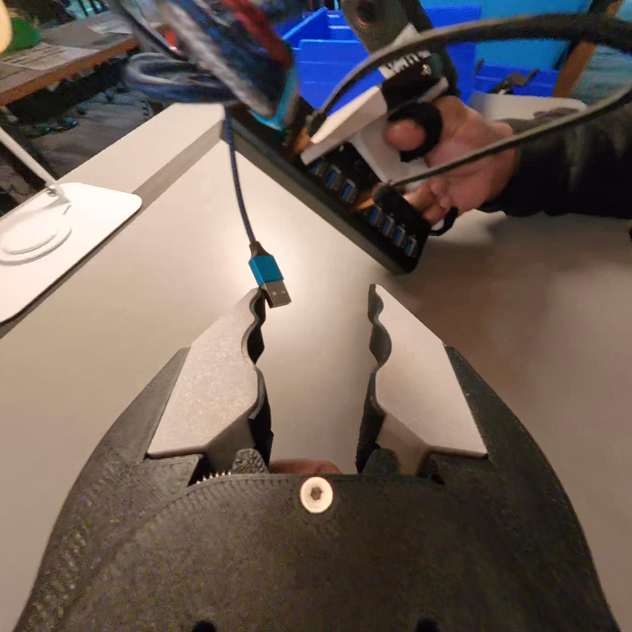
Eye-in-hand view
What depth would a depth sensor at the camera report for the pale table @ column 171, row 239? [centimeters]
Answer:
32.5
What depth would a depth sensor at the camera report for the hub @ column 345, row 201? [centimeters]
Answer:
18.3
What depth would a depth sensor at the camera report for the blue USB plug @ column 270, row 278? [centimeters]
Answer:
14.3
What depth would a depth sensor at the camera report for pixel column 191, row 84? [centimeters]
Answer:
6.0
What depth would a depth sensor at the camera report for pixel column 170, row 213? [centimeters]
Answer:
35.4
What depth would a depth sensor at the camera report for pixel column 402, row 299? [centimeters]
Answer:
25.9
